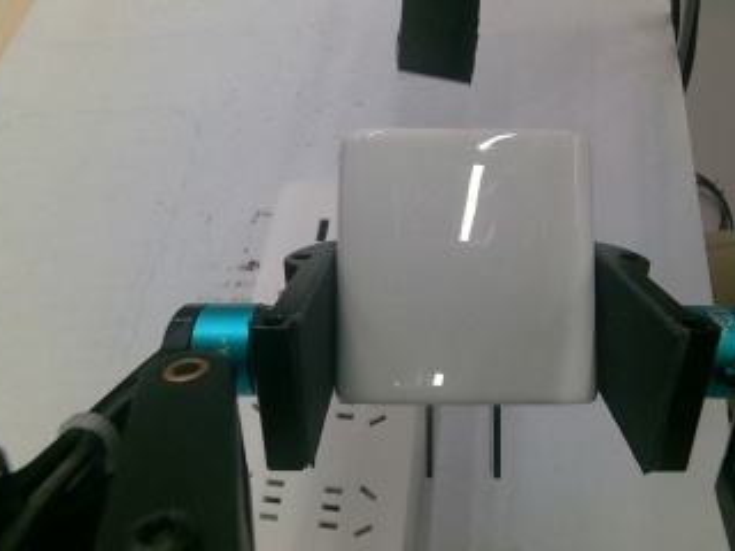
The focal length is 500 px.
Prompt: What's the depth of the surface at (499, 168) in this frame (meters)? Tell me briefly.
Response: Somewhere near 0.078 metres.

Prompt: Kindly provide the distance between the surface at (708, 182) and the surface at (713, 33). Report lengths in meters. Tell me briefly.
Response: Close to 0.482 metres.

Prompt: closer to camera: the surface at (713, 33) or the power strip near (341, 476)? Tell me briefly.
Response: It looks like the power strip near (341, 476) is nearer.

